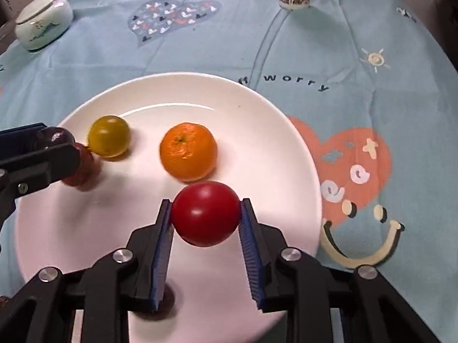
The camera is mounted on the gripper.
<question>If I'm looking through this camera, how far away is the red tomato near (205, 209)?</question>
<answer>about 105 mm</answer>
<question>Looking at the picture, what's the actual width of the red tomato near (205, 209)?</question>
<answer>about 31 mm</answer>
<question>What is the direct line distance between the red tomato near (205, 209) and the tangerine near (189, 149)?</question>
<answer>about 86 mm</answer>
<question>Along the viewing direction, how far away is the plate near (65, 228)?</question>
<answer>about 200 mm</answer>
